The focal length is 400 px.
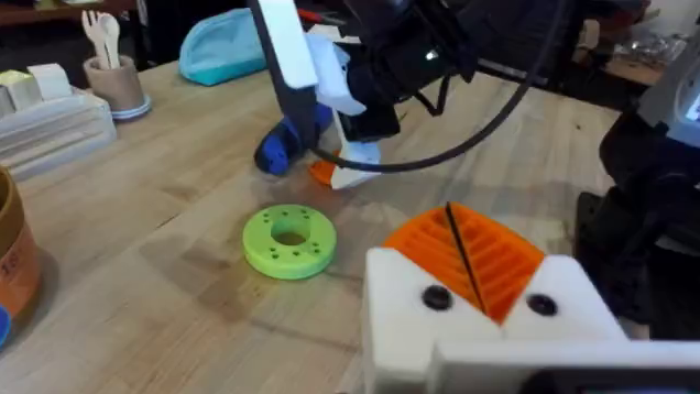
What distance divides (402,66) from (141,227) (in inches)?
11.43

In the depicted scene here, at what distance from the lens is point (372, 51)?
0.36 m

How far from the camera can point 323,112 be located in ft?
1.91

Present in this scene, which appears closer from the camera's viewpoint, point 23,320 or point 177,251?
point 23,320

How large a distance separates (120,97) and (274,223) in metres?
0.31

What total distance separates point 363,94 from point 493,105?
1.535 ft

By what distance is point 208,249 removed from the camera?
37.8 cm

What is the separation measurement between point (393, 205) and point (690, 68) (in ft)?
0.94

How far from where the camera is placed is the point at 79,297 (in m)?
0.32

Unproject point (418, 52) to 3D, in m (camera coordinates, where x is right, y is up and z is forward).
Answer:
(0.058, 0.122, 0.341)

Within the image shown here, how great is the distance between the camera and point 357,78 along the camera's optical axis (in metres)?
0.37

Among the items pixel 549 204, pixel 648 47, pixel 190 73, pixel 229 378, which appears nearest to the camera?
pixel 229 378

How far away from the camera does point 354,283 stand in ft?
1.21

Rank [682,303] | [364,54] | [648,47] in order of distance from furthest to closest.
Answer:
[648,47] → [682,303] → [364,54]

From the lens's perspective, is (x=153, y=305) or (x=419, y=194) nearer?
(x=153, y=305)

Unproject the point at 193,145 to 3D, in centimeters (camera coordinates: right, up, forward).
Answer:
(-20.2, 6.6, 51.6)

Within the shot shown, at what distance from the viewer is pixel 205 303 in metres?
0.33

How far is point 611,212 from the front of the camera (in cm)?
41.5

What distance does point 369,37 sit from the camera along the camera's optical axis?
1.175 ft

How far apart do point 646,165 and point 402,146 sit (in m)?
0.30

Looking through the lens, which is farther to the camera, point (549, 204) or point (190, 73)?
point (190, 73)

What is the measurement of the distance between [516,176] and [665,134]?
22.5 cm

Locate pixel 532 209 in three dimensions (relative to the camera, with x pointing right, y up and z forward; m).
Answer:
(0.227, -0.016, 0.502)
